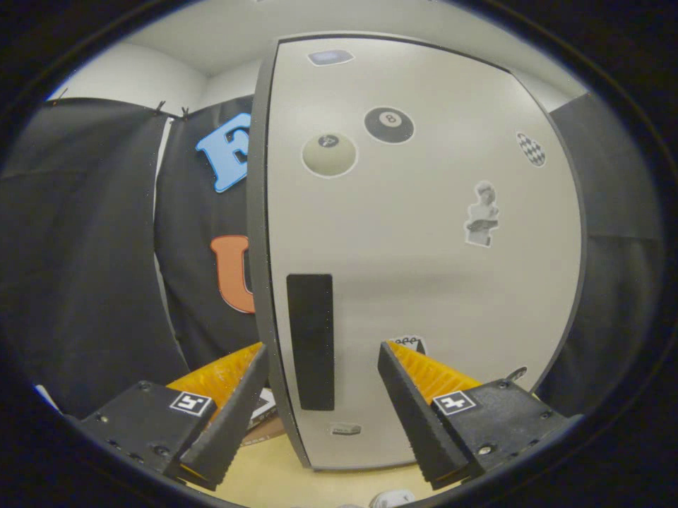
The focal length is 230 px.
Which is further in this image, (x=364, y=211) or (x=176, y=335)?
(x=176, y=335)

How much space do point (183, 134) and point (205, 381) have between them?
1198mm

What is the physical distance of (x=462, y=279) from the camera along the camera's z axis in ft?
0.595

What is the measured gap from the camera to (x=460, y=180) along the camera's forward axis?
0.174 m

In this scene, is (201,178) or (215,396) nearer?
(215,396)

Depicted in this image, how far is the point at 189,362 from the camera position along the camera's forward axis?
2.348 ft

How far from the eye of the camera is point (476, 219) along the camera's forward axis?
17.6cm

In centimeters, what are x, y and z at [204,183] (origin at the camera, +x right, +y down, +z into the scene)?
(-51.7, -32.7, 75.7)

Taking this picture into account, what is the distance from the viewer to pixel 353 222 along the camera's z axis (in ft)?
0.594

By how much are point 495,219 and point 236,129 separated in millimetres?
995

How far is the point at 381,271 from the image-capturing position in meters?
0.183

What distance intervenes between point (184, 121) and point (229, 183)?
1.882 ft

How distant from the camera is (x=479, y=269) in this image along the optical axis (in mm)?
180

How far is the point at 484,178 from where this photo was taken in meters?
0.172

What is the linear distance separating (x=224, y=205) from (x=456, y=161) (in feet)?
2.601

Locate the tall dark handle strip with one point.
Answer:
[311,341]

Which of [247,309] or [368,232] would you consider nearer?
[368,232]

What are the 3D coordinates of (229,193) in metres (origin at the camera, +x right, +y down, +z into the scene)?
(-0.398, -0.262, 0.763)
